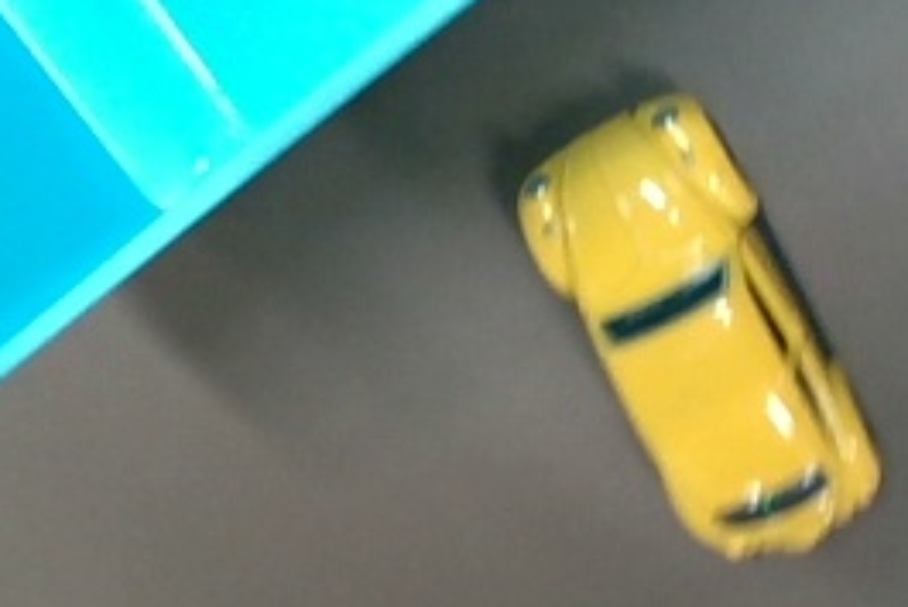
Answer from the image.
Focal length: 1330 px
0.1 meters: is the yellow beetle car at 639,217 wider than that? -> Nope
